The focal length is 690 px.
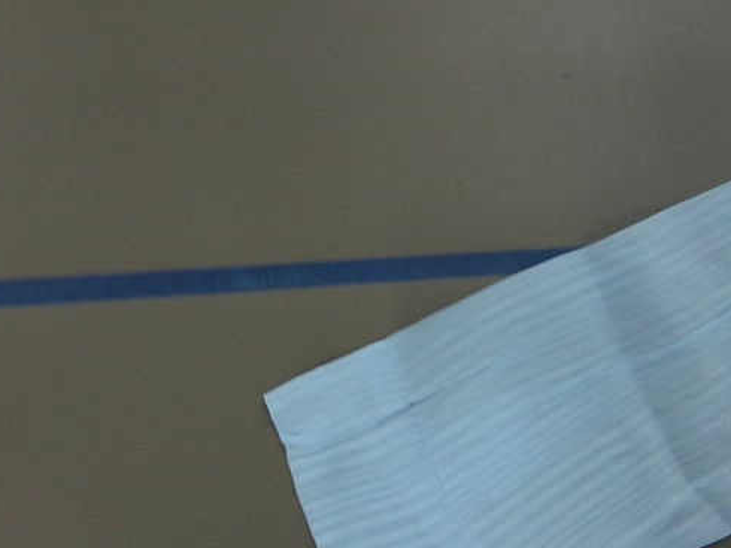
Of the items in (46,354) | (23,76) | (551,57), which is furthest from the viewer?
(551,57)

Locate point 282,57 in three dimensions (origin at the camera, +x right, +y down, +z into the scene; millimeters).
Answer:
(-33, -86, 281)

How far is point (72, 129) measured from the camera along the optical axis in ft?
0.86

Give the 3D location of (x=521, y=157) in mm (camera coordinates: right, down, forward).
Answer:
(64, -48, 285)

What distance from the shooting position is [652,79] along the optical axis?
30.3 cm

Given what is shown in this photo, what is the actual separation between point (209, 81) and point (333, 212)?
0.230 ft

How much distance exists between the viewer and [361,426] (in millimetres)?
251

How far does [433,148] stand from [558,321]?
8.5 cm

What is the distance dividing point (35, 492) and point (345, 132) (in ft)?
0.56

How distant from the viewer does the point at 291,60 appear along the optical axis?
0.921ft

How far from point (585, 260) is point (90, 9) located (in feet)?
0.71

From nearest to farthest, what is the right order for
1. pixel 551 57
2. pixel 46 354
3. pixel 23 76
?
pixel 46 354, pixel 23 76, pixel 551 57

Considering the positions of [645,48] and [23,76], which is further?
[645,48]

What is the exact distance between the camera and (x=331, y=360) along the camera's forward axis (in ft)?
0.84

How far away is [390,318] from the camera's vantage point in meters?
0.26

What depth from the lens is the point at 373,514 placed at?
9.64 inches

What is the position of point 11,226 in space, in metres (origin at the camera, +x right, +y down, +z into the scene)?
(-0.126, -0.017, 0.251)

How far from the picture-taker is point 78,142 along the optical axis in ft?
0.86

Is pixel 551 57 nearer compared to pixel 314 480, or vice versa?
pixel 314 480

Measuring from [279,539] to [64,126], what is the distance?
6.67 inches

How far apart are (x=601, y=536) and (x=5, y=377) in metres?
0.22

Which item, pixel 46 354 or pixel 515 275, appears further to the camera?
pixel 515 275

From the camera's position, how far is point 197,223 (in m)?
0.26
